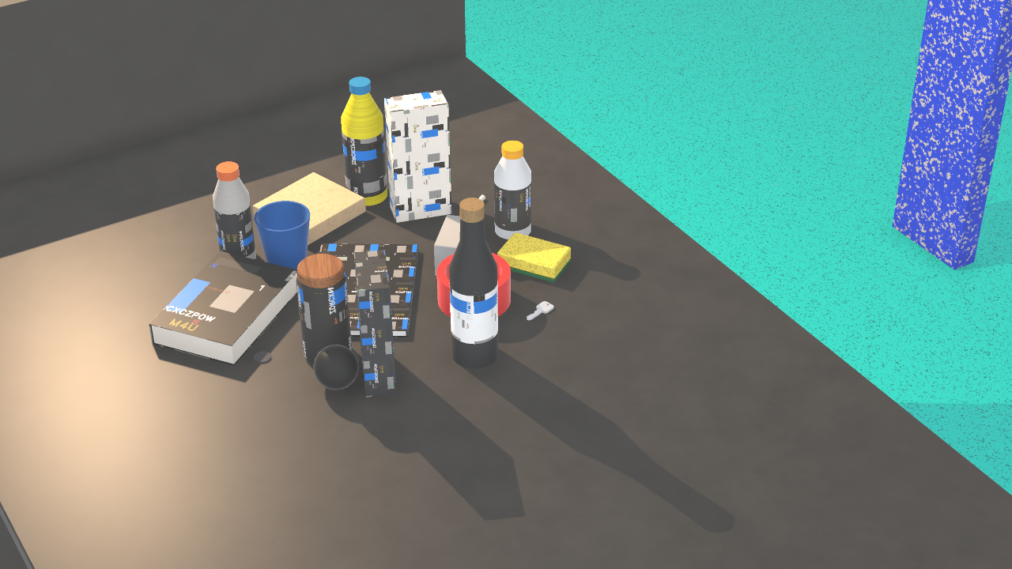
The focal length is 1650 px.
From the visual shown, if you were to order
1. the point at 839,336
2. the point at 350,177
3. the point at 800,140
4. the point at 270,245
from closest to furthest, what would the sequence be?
the point at 270,245
the point at 350,177
the point at 839,336
the point at 800,140

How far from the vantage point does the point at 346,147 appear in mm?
2375

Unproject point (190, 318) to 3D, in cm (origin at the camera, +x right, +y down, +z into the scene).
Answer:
(-41.0, 4.4, 214.7)

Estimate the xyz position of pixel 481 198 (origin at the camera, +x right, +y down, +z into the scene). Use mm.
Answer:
(-35, -126, 2423)

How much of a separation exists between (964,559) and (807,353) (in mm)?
388

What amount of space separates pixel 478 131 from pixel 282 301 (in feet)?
1.736

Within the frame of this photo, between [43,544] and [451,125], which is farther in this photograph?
[451,125]

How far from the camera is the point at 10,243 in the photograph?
234.9 cm

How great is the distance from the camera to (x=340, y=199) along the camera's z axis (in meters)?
2.391

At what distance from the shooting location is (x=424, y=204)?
2380mm

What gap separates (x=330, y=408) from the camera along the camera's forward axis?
2049 mm

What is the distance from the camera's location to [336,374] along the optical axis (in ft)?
6.702

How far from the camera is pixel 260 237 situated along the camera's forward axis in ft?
7.409

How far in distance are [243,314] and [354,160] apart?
337 mm

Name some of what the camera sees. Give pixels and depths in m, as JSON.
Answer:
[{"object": "coin", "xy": [262, 356], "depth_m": 2.130}, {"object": "jar", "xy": [322, 303], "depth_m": 2.052}]

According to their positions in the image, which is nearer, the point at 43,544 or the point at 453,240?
the point at 43,544

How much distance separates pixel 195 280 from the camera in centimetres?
221.5

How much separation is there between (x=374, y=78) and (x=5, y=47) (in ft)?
2.031
